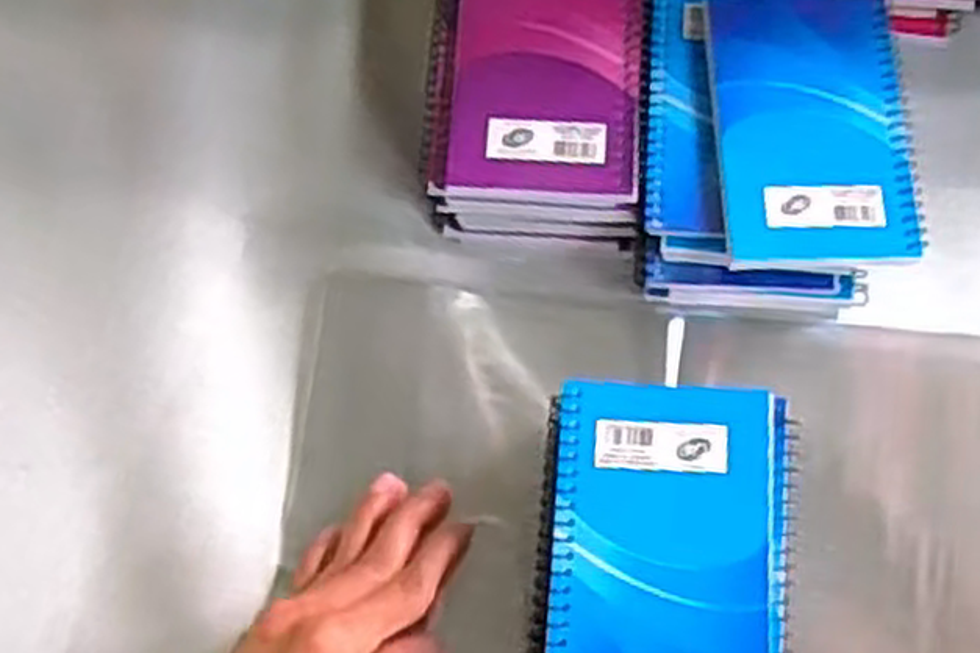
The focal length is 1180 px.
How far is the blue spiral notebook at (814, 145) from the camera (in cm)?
51.7
